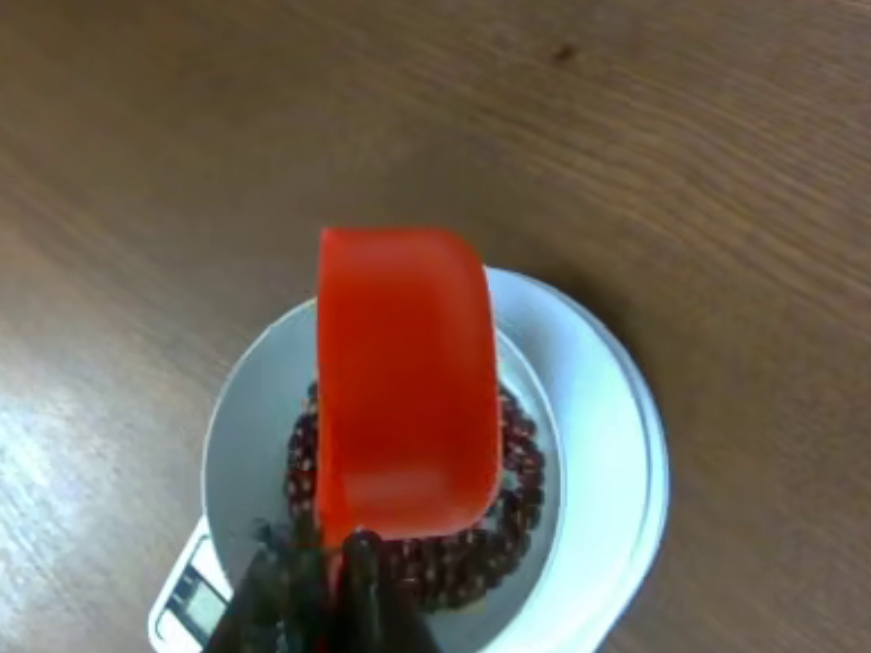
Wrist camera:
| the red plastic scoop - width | 28 millimetres |
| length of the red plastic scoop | 50 millimetres |
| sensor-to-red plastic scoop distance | 111 millimetres |
